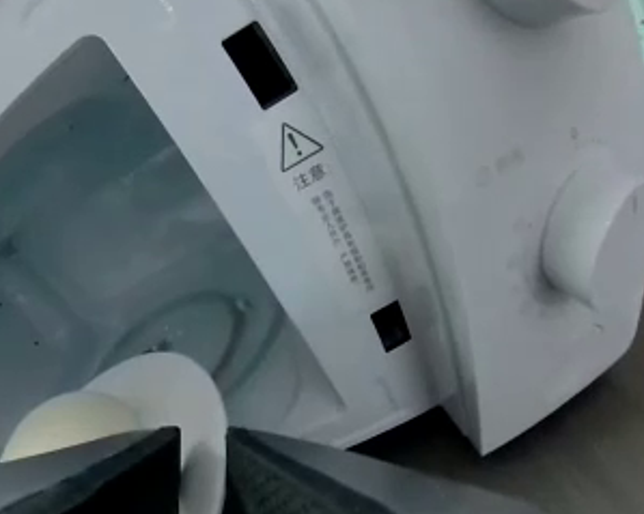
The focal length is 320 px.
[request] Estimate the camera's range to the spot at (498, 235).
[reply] Its depth is about 85 mm.
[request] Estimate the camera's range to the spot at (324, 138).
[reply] Its depth is about 95 mm.
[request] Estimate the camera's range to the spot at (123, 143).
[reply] Its depth is about 282 mm.
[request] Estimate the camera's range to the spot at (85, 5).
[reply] Its depth is about 59 mm.
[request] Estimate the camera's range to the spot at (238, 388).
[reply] Its depth is about 193 mm.
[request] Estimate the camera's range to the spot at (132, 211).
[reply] Its depth is about 324 mm.
